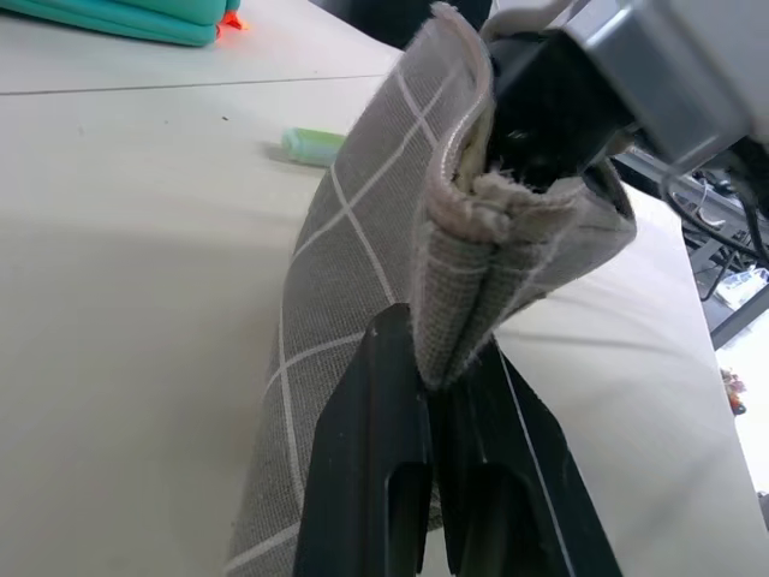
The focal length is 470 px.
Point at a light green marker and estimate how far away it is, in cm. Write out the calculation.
Location: (311, 146)
Endpoints: (308, 165), (314, 130)
Size in the image = √((314 − 308)² + (165 − 130)²) = 36 px
Physical size ≈ 2.3 cm
Distance from the camera = focal length × physical size / size in the image = 470 × 2.3 / 36 = 30.0 cm
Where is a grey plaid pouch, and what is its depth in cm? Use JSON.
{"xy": [359, 290], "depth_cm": 11.4}
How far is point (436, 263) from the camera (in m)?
0.058
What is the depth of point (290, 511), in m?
0.095
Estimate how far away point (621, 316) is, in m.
0.314
